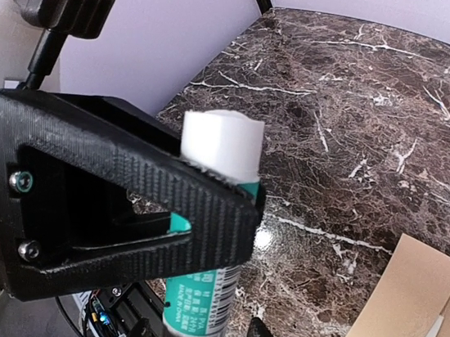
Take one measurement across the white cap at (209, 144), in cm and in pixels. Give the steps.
Real size ≈ 2.1 cm
Endpoints: (182, 142), (261, 149)
Size in pixels = √((261 - 182)² + (149 - 142)²) = 79 px
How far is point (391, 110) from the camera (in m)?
0.36
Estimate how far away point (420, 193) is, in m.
0.29
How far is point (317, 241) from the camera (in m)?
0.33
